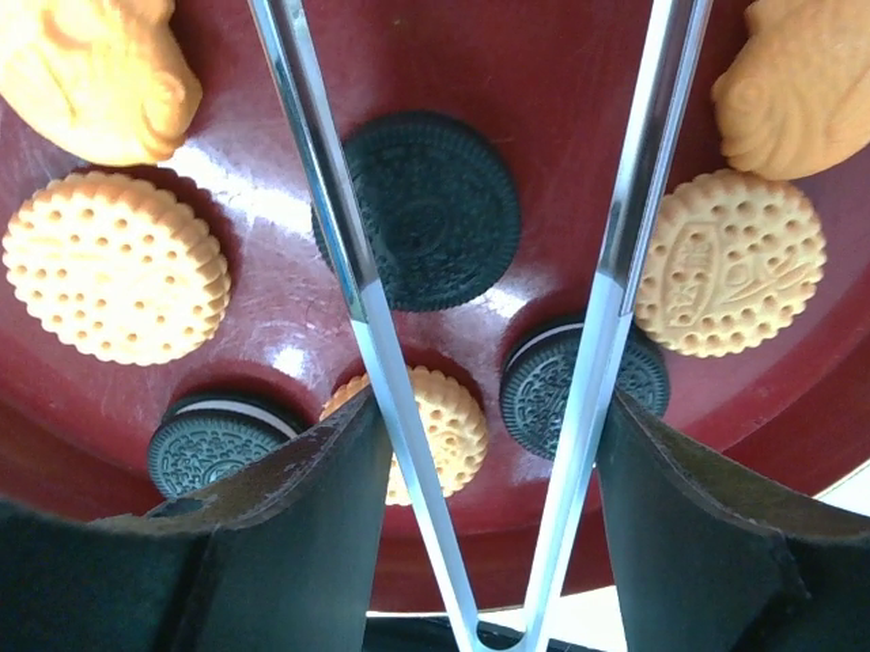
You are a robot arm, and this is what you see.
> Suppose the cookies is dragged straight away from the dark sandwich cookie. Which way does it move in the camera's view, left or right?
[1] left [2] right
1
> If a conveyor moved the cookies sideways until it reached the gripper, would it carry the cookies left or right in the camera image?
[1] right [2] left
1
